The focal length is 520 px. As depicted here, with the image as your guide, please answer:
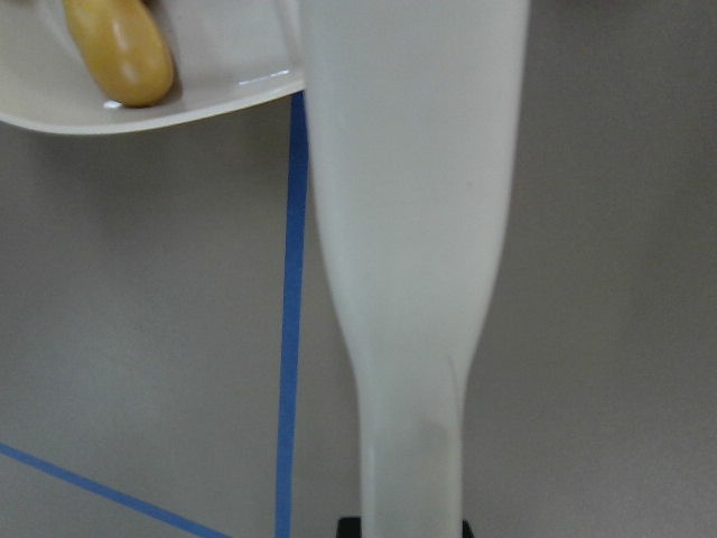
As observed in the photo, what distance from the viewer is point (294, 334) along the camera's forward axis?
0.271 meters

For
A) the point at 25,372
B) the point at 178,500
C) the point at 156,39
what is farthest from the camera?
the point at 25,372

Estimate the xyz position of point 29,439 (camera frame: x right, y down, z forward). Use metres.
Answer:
(-0.245, 0.128, 0.383)

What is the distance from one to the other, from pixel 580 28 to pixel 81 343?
1.074 feet

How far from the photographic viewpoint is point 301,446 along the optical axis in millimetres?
289

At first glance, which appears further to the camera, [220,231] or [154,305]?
[154,305]

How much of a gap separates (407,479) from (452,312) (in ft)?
0.132

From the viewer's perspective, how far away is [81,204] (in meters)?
0.300

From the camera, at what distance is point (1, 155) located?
1.024 ft

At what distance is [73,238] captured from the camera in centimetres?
30.9

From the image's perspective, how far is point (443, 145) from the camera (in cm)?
12.8

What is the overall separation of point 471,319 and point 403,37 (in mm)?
70

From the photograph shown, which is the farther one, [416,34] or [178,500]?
[178,500]

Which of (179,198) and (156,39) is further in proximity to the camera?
(179,198)

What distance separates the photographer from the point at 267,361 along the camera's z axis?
0.925ft

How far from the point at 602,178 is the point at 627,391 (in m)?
0.090

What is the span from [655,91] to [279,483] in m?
0.270

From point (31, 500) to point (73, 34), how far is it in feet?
1.172

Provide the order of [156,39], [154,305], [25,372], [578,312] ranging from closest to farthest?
[578,312]
[156,39]
[154,305]
[25,372]

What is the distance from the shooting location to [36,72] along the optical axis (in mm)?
247

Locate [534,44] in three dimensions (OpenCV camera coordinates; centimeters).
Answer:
(6.6, -8.4, 19.5)

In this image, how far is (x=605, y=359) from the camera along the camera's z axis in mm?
217

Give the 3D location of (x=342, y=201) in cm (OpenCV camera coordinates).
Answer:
(-0.4, -1.6, 12.8)
